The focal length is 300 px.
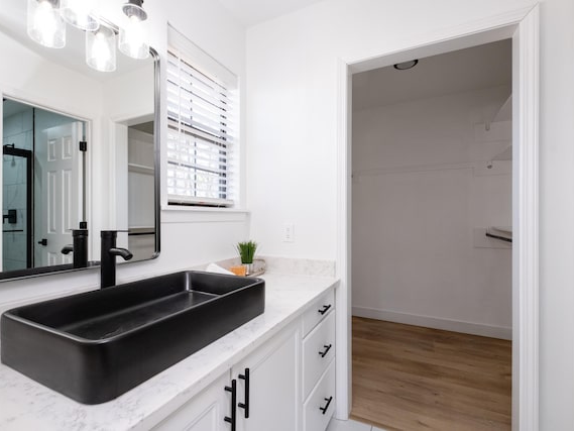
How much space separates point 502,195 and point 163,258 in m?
3.00

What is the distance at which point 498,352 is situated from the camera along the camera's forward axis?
2554 mm

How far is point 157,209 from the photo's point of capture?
53.3 inches

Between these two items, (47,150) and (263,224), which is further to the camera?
(263,224)

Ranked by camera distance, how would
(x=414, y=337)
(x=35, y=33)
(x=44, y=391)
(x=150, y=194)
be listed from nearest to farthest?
(x=44, y=391), (x=35, y=33), (x=150, y=194), (x=414, y=337)

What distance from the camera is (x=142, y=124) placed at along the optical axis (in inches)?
50.7

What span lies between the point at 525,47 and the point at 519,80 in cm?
13

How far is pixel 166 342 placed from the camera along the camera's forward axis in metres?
0.69

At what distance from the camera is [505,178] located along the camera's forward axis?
2.79 m

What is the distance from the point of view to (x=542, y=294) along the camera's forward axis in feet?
4.45

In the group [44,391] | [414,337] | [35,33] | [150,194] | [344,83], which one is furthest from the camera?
[414,337]

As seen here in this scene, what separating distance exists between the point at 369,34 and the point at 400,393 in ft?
7.33

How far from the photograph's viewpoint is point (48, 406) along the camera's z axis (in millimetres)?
564

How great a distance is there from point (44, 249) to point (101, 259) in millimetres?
178

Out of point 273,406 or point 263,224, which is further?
point 263,224

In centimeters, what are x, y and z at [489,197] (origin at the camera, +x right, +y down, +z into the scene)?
(194, -17, 287)

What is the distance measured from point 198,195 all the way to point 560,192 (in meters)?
1.76

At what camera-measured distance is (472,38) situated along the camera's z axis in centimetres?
150

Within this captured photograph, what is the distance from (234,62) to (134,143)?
101 cm

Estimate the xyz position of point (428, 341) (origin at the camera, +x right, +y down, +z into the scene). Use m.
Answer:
(1.31, 1.17, 2.77)

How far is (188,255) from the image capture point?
1.53 metres

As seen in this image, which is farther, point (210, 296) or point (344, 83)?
point (344, 83)

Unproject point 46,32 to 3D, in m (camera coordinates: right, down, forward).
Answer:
(-0.80, -0.60, 0.96)
